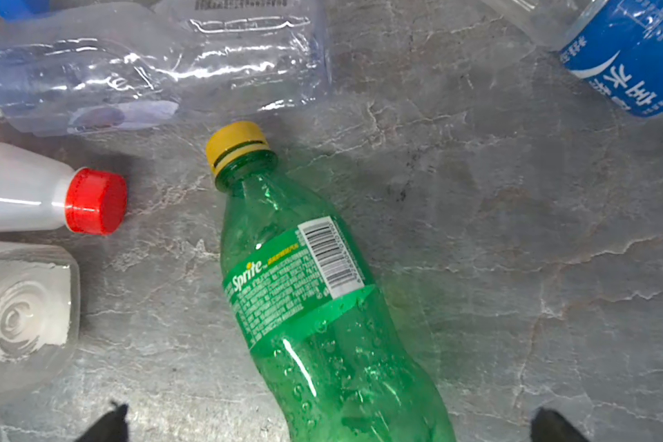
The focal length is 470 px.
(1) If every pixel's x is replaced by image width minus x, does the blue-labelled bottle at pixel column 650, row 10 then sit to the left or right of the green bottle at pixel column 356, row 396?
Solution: left
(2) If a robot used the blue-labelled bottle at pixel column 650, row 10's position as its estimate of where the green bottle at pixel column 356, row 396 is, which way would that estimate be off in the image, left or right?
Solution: right
